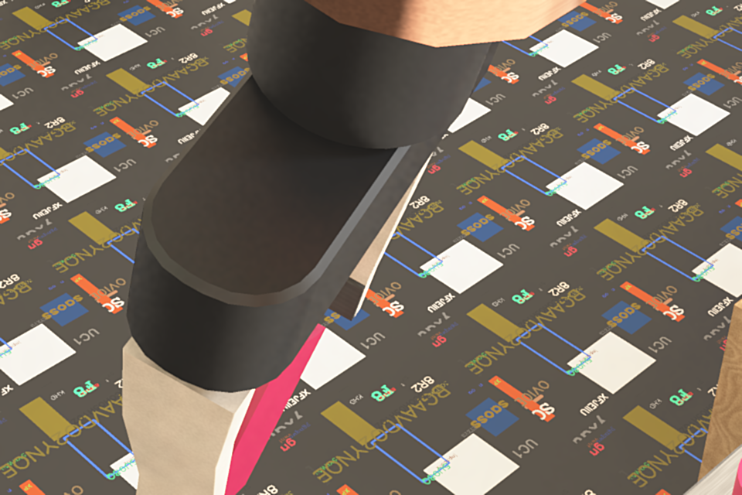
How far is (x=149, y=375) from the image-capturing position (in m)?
0.358

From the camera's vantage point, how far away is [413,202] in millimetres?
2312

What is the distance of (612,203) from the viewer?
2313mm

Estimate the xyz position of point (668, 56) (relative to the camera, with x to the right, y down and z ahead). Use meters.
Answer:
(0.500, -0.321, 2.624)

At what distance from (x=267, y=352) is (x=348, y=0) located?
8.4 cm

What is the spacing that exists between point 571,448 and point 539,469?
0.182ft

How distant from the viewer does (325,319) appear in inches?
83.15

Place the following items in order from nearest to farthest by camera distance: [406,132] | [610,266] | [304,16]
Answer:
1. [304,16]
2. [406,132]
3. [610,266]

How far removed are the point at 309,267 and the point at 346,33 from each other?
0.160 ft

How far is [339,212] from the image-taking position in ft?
1.099

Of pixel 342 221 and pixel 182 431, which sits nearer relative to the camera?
pixel 342 221

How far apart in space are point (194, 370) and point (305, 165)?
0.051 meters

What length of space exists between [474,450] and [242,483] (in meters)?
1.432

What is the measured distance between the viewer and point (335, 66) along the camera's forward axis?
1.068 ft

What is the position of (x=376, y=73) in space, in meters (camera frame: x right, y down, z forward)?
(0.001, -0.036, 0.324)

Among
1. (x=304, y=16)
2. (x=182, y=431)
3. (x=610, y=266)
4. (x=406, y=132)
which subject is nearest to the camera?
(x=304, y=16)

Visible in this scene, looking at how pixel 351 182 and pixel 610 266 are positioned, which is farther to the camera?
pixel 610 266

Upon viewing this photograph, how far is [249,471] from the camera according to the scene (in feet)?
1.704

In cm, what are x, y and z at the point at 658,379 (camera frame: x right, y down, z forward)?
(37.4, 17.1, 202.8)

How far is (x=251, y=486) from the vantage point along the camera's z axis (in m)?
1.882

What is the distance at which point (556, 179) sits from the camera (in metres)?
2.357

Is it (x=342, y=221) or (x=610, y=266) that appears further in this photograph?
(x=610, y=266)
